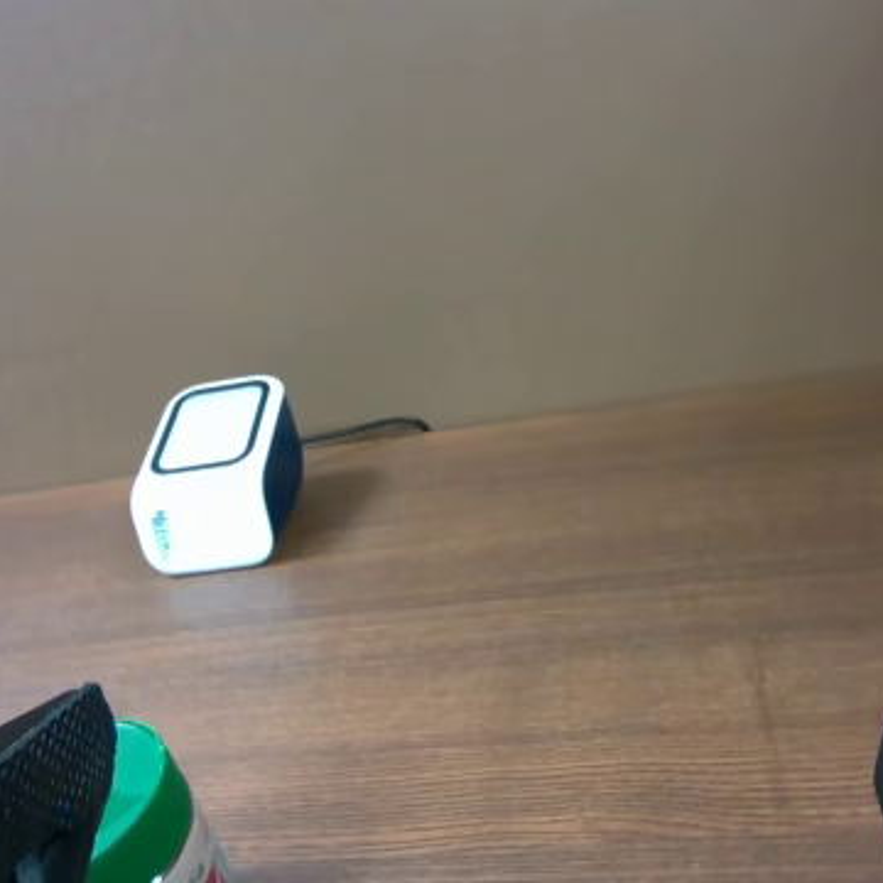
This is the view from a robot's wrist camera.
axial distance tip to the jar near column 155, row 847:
9 centimetres
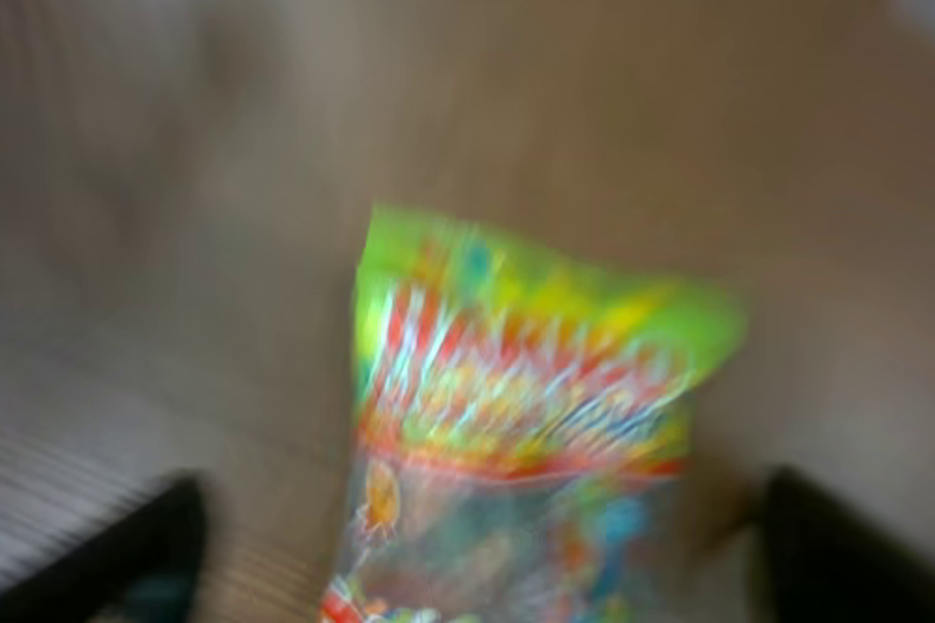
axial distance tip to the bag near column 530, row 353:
12 centimetres
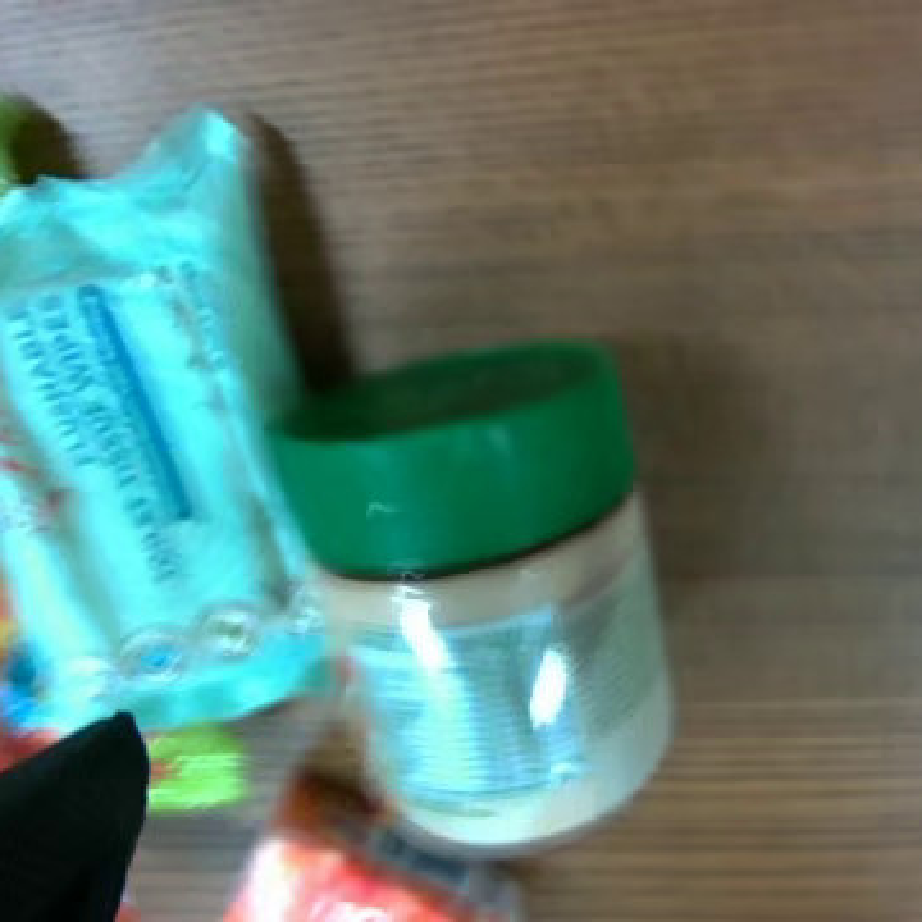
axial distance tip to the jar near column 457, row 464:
4 centimetres
